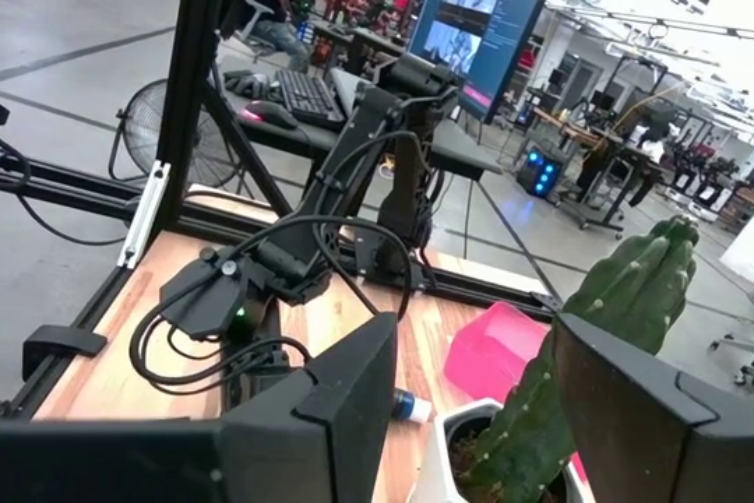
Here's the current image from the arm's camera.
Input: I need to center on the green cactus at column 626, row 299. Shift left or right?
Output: right
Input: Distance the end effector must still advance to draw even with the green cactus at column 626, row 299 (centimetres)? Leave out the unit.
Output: 16.6
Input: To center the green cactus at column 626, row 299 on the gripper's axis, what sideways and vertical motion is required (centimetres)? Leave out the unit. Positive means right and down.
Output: (11.3, 7.5)
